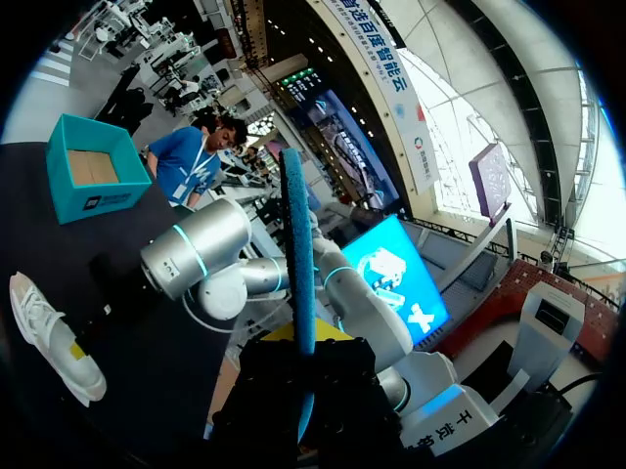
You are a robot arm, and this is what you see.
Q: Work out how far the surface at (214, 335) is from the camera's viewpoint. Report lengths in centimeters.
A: 64.6 centimeters.
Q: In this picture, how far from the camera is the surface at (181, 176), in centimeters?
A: 113.5 centimeters.
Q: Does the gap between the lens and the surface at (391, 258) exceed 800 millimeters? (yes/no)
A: Yes.
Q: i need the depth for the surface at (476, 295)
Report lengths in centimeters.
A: 187.8 centimeters.
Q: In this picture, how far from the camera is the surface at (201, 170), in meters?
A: 1.254 meters.
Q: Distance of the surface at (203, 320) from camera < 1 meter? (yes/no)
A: Yes.
